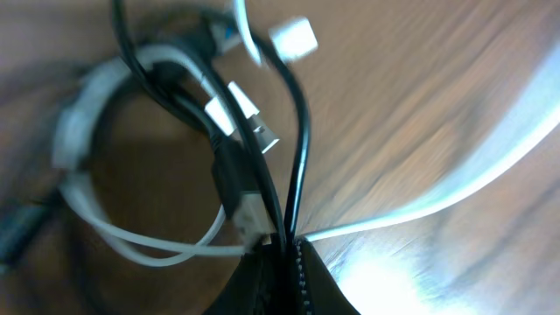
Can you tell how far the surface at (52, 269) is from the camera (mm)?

126

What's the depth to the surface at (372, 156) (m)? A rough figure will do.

0.15

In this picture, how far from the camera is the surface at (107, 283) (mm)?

127

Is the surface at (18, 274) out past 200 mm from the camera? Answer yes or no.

no

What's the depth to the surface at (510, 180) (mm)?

150

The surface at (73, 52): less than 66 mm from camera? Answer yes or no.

no

